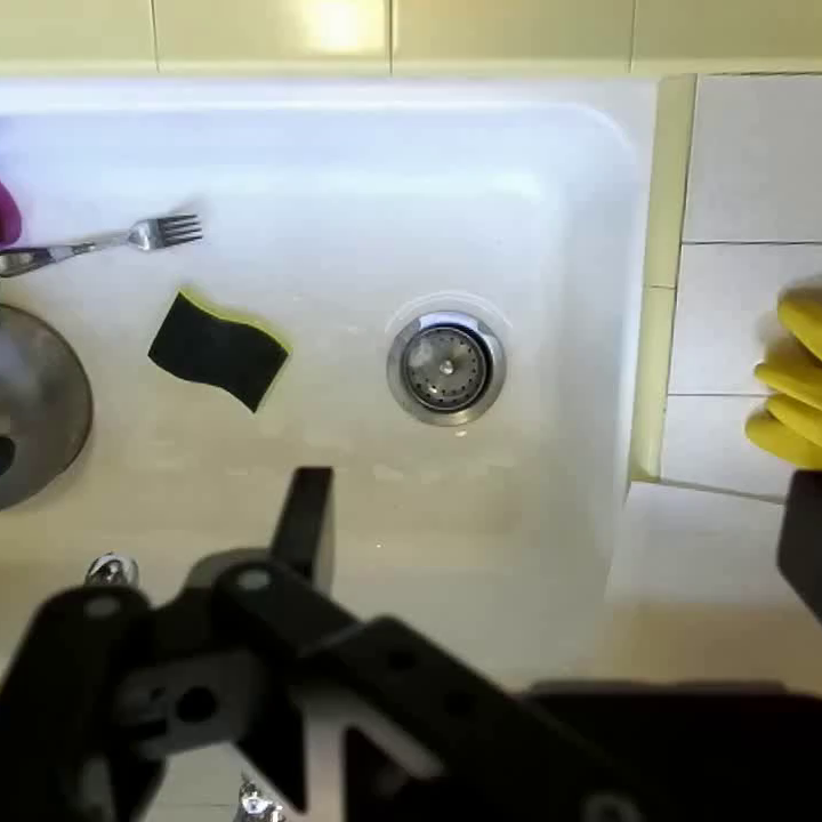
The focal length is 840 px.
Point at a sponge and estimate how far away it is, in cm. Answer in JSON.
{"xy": [219, 347], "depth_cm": 78.8}
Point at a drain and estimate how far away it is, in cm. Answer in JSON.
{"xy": [446, 368], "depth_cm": 79.4}
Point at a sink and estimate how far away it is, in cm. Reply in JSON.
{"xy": [313, 195], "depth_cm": 74.9}
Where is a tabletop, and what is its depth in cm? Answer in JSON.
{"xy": [758, 159], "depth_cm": 56.7}
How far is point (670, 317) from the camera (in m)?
0.602
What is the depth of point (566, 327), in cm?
75.7
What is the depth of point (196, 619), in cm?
11.4
